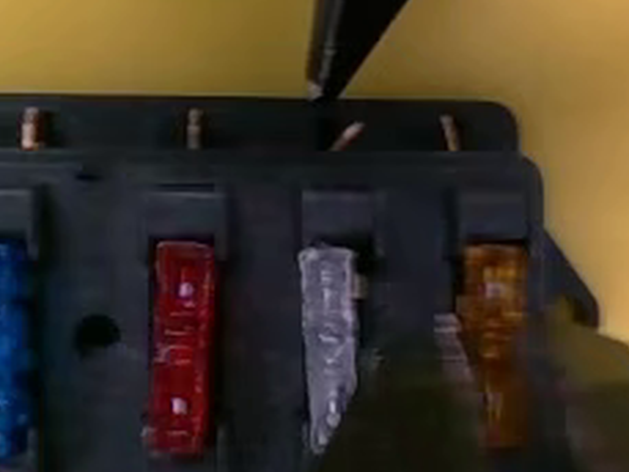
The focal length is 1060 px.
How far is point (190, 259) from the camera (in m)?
0.108
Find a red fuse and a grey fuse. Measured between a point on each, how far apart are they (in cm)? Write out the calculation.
Red fuse: at (185, 275), depth ~ 10.8 cm
Grey fuse: at (325, 267), depth ~ 11.0 cm
Gap across the image ~ 1.4 cm
Depth gap = 11.0 - 10.8 = 0.2 cm
Total distance = sqrt(gap across the image**2 + depth gap**2) = sqrt(1.4**2 + 0.2**2) = 1.4 cm
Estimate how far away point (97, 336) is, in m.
0.113
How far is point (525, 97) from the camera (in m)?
0.129
